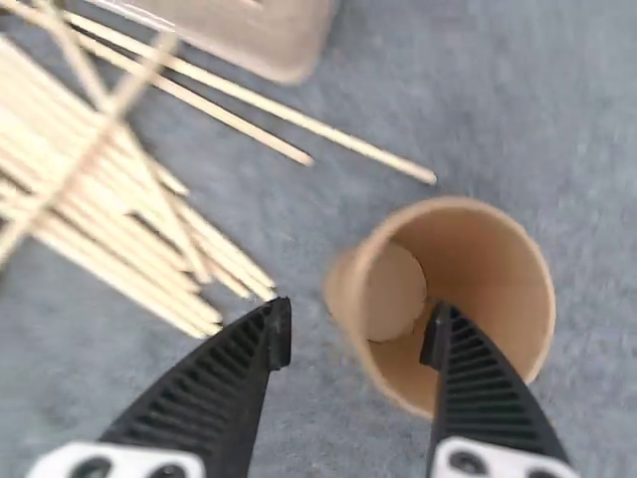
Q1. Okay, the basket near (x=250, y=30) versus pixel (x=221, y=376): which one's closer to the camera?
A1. Pixel (x=221, y=376)

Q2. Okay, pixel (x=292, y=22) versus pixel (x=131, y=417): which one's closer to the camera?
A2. Pixel (x=131, y=417)

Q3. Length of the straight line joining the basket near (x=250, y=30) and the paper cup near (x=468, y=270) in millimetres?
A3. Roughly 140 mm

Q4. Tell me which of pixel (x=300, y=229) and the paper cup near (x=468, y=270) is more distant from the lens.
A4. Pixel (x=300, y=229)

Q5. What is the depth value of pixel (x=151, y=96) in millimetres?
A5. Roughly 218 mm

